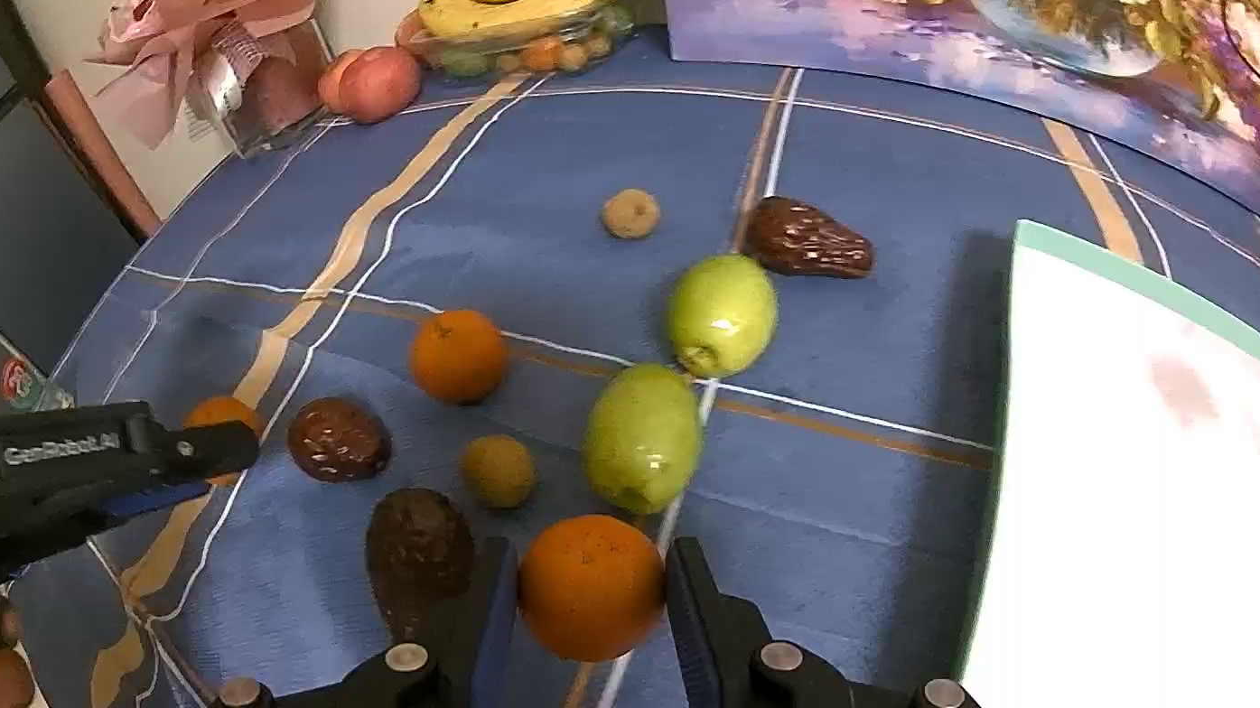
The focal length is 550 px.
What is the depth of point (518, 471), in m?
0.185
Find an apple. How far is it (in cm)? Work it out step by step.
Location: (721, 306)
Edges: (667, 315), (776, 315)
Size in the image = 776 - 667 = 109 px
Actual size ~ 3.9 cm
Depth = focal length * actual size / size in the image = 550 * 3.9 / 109 = 19.7 cm
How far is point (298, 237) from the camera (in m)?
0.343
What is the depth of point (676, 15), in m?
0.338
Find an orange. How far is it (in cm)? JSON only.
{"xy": [590, 579], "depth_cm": 12.0}
